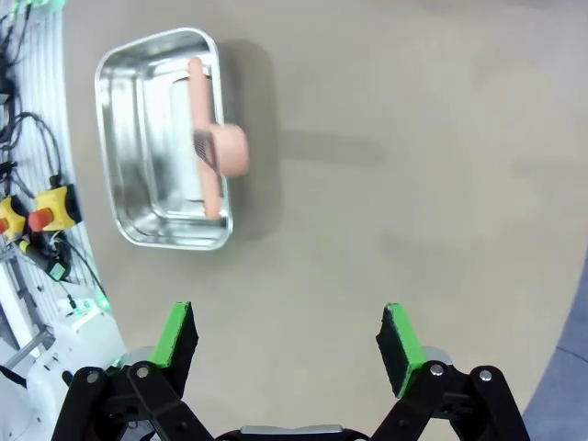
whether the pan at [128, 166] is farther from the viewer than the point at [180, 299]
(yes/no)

No.

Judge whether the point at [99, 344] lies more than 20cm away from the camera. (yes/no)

Yes.

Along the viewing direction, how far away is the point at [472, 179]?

26.2cm.

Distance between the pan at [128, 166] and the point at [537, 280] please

43.2cm.

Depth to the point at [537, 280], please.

27.6cm.

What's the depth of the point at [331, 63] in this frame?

25.7cm.

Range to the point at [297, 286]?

33.6cm.

